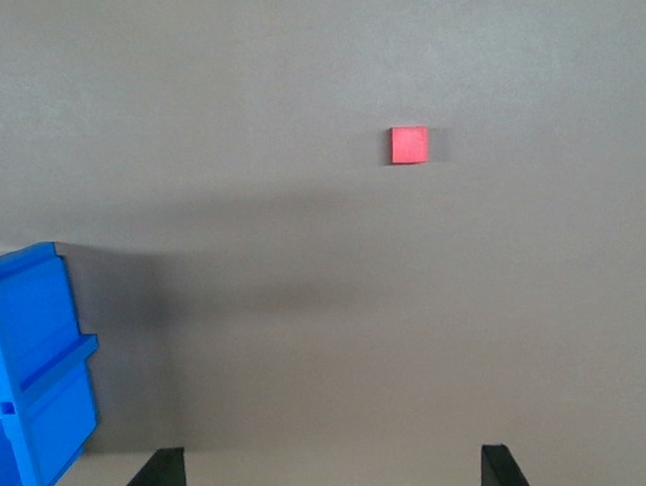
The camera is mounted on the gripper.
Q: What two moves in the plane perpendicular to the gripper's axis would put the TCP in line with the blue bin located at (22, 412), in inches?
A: 12.2 inches to the left / 4.2 inches down
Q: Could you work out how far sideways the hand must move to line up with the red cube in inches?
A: 2.2 inches to the right
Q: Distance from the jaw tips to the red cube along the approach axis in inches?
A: 14.3 inches
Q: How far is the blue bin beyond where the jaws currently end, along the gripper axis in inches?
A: 11.7 inches
